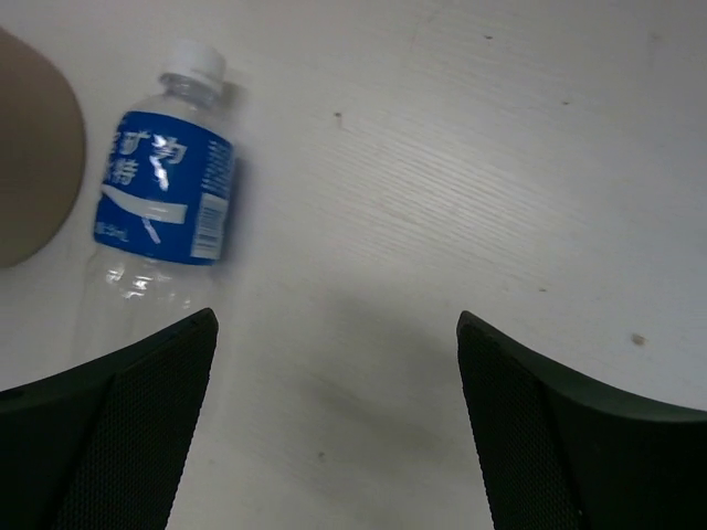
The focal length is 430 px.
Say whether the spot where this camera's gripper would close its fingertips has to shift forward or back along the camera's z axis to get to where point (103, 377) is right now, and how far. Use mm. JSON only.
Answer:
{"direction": "back", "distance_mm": 62}

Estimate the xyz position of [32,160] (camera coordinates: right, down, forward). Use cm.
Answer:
(-17.8, -6.2, 23.7)

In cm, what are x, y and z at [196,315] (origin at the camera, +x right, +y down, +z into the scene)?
(-5.0, 1.4, 13.7)

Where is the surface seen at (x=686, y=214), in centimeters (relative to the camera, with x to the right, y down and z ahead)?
(17.3, -3.0, 22.2)

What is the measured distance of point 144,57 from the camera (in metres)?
0.269

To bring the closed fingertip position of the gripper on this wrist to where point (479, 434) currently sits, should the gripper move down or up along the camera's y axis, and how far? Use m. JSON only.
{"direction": "down", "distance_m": 0.029}

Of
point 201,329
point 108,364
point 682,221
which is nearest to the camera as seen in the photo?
point 108,364

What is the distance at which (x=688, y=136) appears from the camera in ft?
0.726

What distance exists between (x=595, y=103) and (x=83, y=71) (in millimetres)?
310

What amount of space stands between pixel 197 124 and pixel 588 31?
21.0 centimetres

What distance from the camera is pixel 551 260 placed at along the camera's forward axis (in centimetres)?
23.3

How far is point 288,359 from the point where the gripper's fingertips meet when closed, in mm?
118

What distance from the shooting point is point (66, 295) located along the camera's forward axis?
0.281 meters

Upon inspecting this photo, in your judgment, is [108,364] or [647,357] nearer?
[108,364]

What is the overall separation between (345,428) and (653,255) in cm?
19.3

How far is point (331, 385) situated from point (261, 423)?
50 mm

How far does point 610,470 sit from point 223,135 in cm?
25.6

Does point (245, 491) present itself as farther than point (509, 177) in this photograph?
Yes

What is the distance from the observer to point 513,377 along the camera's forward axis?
9.4cm

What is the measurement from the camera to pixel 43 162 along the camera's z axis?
245 mm

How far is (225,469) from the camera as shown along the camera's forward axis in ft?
0.869

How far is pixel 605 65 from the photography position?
0.227 metres

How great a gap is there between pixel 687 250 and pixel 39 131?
0.356 m

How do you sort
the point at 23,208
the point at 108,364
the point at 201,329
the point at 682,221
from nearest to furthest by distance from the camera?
the point at 108,364 → the point at 201,329 → the point at 682,221 → the point at 23,208

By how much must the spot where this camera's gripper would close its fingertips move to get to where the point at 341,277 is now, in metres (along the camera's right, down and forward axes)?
(-0.001, -0.013, 0.102)

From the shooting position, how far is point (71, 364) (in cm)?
28.1

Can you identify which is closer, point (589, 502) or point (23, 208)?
point (589, 502)
